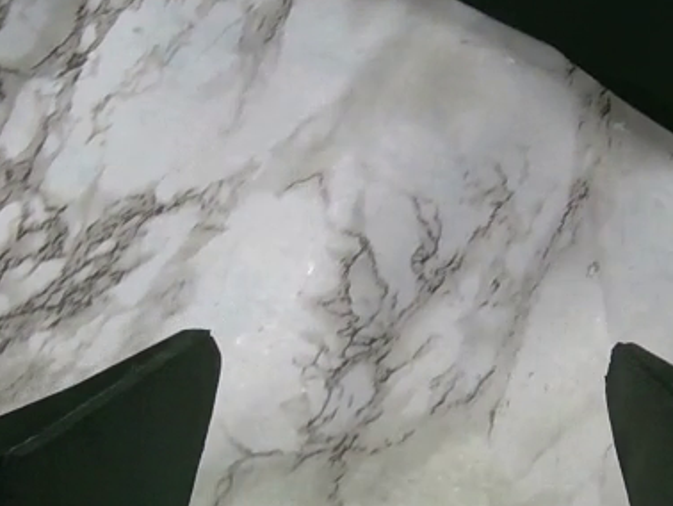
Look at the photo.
Input: Camera-to-spot at pixel (x=310, y=228) range? No need to be exact.
Output: 26 centimetres
Input: camera to the spot at pixel (x=567, y=407) distance pls
No need to be exact.
Output: 25 centimetres
Input: How far back from the spot at pixel (x=490, y=155) is the spot at pixel (x=41, y=391) along the optical axis? No need to be exact.
Output: 4 centimetres
Input: Next, the distance between the spot at pixel (x=567, y=407) and the spot at pixel (x=476, y=355). No need to be exact.
Output: 4 centimetres
Input: How far is the spot at pixel (x=476, y=355) from where the picture was taken? No need to be exact.
Output: 26 centimetres
Input: distance from the spot at pixel (x=77, y=155) to the spot at pixel (x=490, y=155)? No need to be exact.
Output: 15 centimetres
